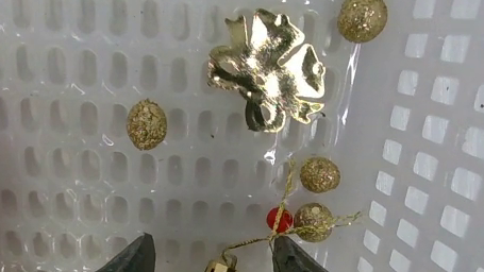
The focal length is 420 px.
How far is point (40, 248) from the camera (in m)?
0.153
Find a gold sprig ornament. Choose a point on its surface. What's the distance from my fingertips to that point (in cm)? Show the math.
Where the fingertips would meet: at (215, 245), depth ~ 14.9 cm
Gold sprig ornament: at (264, 65), depth ~ 12.6 cm
Ahead = object depth - fingertip depth = 12.6 - 14.9 = -2.3 cm
Right of the fingertips ~ 1.5 cm
Down from the fingertips ~ -5.7 cm
Total distance = sqrt(ahead**2 + right**2 + down**2) = sqrt((-2.3)**2 + 1.5**2 + (-5.7)**2) = 6.3 cm
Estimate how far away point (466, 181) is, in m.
0.102
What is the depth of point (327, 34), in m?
0.129
